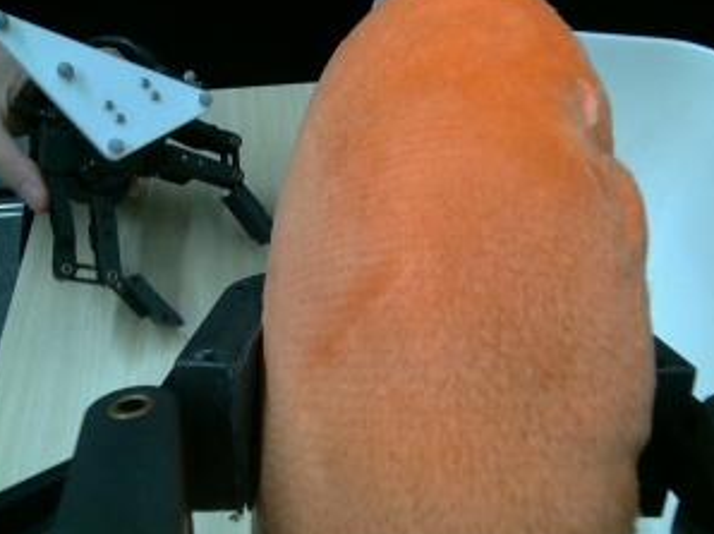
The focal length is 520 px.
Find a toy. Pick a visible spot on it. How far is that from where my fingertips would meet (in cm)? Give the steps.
Where the fingertips would meet: pixel (397, 303), depth ≈ 11.2 cm
Toy: pixel (454, 283), depth ≈ 6.1 cm
Ahead = object depth − fingertip depth = 6.1 − 11.2 = -5.1 cm
Right of the fingertips ≈ 0.3 cm
Down from the fingertips ≈ -0.5 cm
Distance = √(ahead² + right² + down²) = √((-5.1)² + 0.3² + (-0.5)²) = 5.1 cm
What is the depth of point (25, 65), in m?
0.21
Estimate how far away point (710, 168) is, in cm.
25.6
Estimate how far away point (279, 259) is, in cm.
7.9
